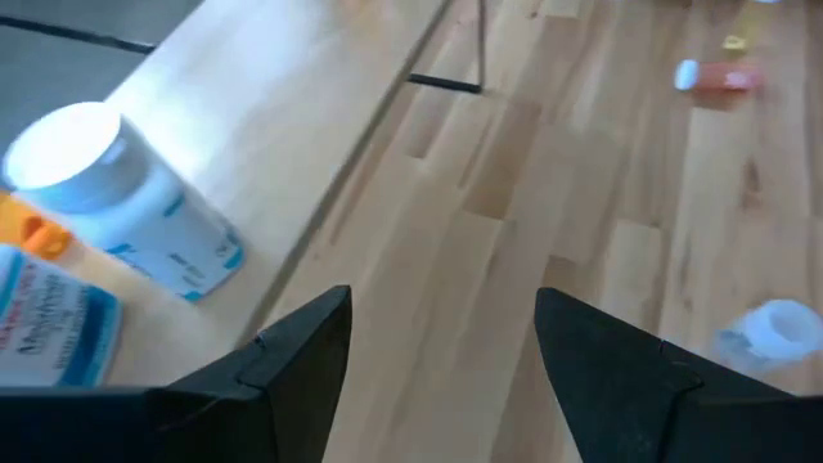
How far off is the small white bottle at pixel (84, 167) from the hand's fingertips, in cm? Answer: 12.5cm
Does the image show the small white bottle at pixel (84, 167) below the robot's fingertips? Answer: no
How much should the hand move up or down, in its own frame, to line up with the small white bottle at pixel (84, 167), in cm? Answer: up 3.0cm
